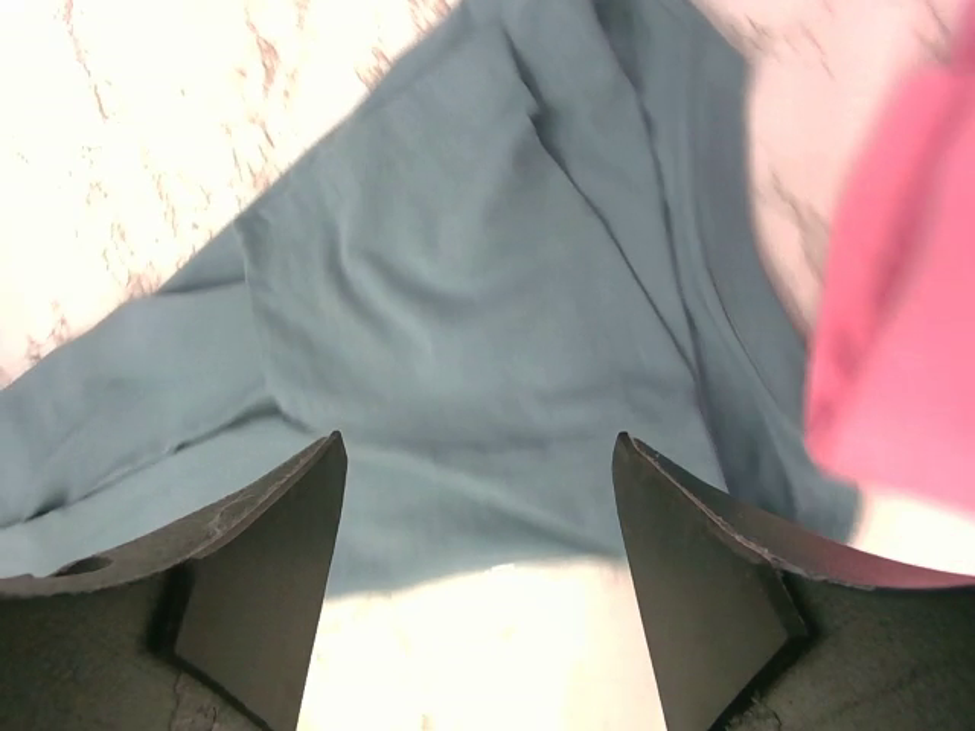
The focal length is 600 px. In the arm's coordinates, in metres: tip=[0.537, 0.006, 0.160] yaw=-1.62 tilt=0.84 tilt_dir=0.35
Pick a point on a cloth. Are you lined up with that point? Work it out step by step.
Cloth: at (418, 297)
Going straight down, the gripper lands at: (602, 380)
Gap right in the picture ≈ -0.099 m
Gap up in the picture ≈ 0.040 m
Picture right, in the arm's axes = (cos(yaw), sin(yaw)) = (cos(-1.62), sin(-1.62)) = (-0.049, -0.999)
Picture up, in the arm's axes = (-sin(yaw), cos(yaw)) = (0.999, -0.049)
Move = gap right × picture right + gap up × picture up = -0.099 × (-0.049, -0.999) + 0.040 × (0.999, -0.049) = (0.045, 0.097) m
Goal = tip + move = (0.537, 0.006) + (0.045, 0.097) = (0.582, 0.103) m
Distance to move = √(0.045² + 0.097²) = 0.107 m
Lined up (within 0.02 m)? 0.107 ≥ 0.02, so no
